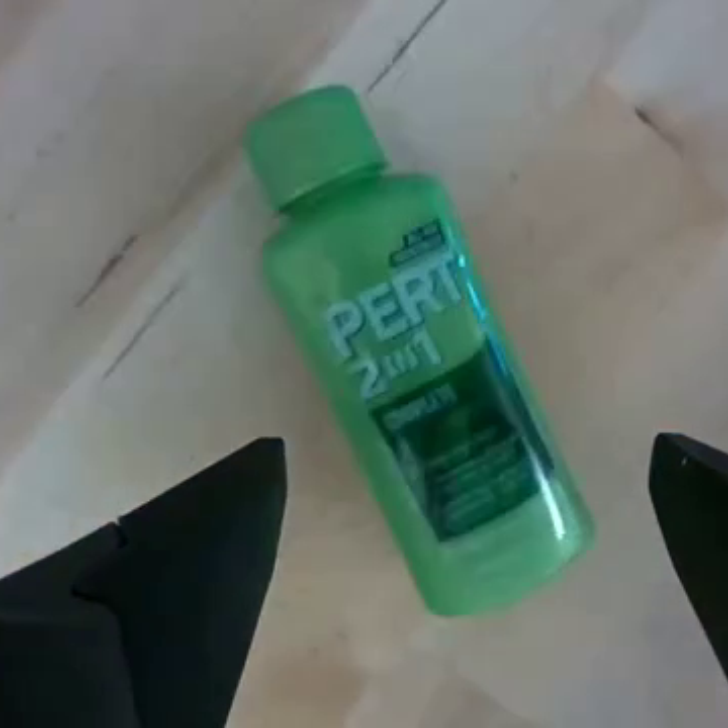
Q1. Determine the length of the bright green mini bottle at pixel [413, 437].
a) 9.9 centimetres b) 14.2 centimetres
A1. a)

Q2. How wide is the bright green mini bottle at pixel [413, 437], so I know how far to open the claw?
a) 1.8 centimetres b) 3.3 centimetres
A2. b)

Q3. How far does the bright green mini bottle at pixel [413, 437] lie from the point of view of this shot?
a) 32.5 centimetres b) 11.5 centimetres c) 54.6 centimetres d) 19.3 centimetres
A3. b)

